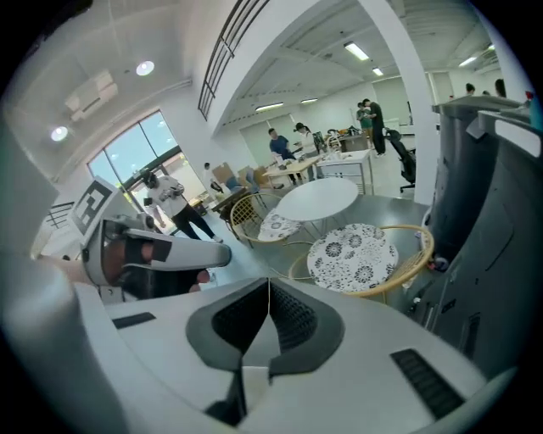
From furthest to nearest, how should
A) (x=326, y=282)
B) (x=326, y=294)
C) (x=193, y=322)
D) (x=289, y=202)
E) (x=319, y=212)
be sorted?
(x=289, y=202) → (x=319, y=212) → (x=326, y=282) → (x=326, y=294) → (x=193, y=322)

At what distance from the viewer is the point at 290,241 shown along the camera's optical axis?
1.43m

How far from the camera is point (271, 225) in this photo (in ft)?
3.48

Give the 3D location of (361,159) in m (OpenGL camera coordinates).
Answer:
(1.088, 0.690, -1.297)

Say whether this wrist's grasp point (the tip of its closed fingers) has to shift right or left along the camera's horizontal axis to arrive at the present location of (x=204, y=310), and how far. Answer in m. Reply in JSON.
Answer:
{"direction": "left", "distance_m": 0.028}

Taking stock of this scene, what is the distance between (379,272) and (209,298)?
1.969ft

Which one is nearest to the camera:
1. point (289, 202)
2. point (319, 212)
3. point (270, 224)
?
point (319, 212)

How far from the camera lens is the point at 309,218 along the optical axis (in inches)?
24.73

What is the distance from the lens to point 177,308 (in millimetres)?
51

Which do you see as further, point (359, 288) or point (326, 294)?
point (359, 288)

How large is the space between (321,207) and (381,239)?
0.33 metres

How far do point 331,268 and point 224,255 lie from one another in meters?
0.59

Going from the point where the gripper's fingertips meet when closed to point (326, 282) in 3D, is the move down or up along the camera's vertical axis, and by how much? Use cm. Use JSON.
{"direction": "down", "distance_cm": 24.6}

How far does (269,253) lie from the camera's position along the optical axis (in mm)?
1514

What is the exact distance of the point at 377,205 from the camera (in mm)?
1093

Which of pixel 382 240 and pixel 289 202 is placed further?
pixel 289 202

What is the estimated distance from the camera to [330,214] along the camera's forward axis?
57.3 centimetres

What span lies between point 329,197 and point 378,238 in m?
0.33

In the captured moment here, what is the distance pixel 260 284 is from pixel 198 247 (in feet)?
0.22

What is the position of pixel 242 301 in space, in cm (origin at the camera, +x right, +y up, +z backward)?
(-1.9, -5.5, -7.3)

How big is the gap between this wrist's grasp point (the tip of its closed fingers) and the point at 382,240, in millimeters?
635

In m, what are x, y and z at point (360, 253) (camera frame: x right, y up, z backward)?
(0.422, -0.178, -0.526)

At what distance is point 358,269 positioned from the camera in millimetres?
478

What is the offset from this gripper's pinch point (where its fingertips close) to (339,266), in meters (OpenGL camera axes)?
(0.332, -0.185, -0.438)

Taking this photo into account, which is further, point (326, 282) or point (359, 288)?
point (326, 282)

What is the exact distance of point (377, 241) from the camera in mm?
495

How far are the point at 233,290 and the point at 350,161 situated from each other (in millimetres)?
1836
